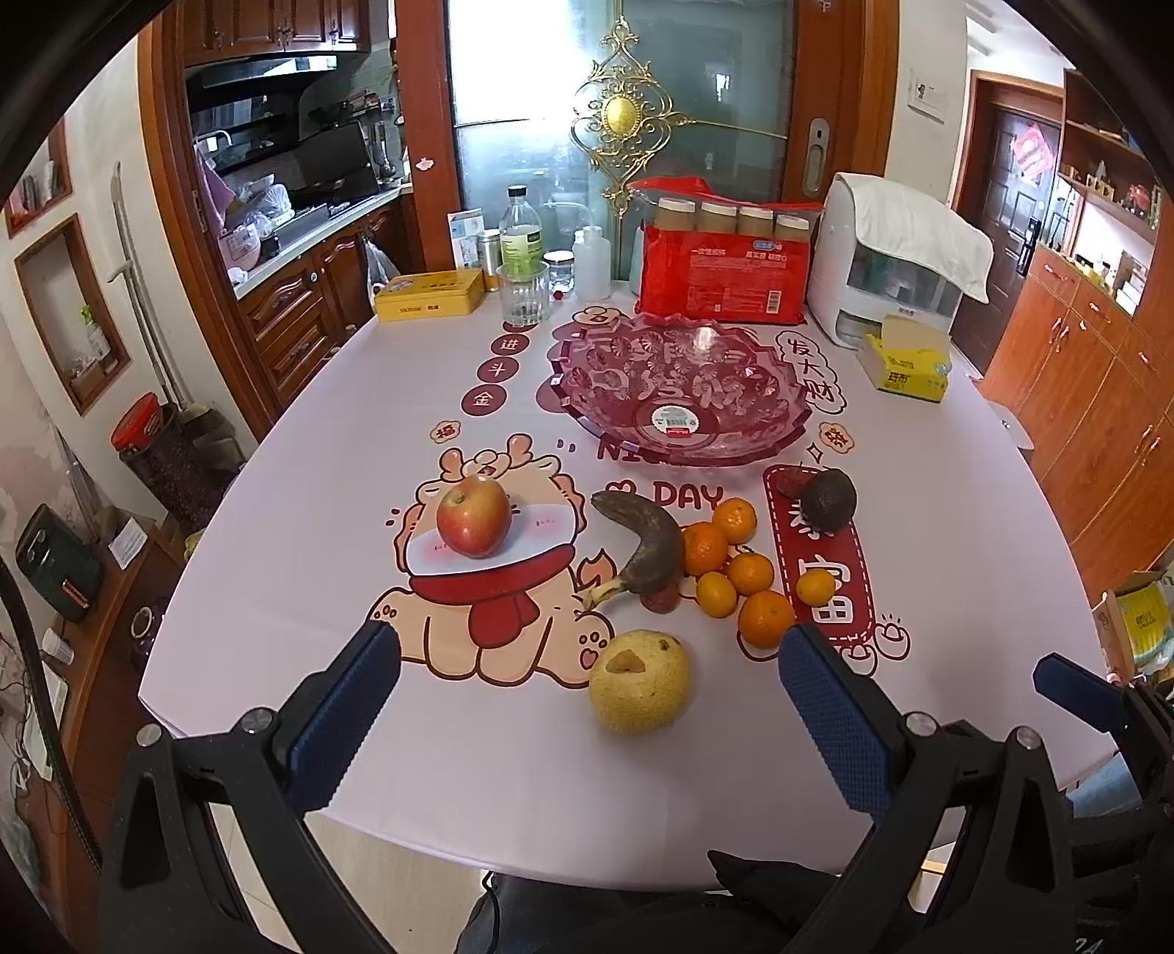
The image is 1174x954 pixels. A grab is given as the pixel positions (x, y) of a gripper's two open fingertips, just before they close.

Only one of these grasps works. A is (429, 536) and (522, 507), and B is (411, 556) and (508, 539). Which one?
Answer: A

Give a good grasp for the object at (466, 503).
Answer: [[429, 537], [522, 508]]

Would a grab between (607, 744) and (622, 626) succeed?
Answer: Yes

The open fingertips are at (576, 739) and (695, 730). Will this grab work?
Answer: No

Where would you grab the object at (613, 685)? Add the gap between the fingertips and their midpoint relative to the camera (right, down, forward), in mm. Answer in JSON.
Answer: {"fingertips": [[577, 666], [699, 703]], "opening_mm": 88, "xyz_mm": [37, 128, 287]}

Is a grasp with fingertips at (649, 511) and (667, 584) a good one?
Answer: No

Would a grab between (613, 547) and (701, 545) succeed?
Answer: Yes

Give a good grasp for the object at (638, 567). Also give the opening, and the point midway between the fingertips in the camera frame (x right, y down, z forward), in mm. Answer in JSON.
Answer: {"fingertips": [[624, 547], [691, 547]], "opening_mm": 56, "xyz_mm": [61, 40, 366]}

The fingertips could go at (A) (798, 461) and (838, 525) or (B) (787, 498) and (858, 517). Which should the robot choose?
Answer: B

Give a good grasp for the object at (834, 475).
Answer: [[792, 488], [856, 529]]

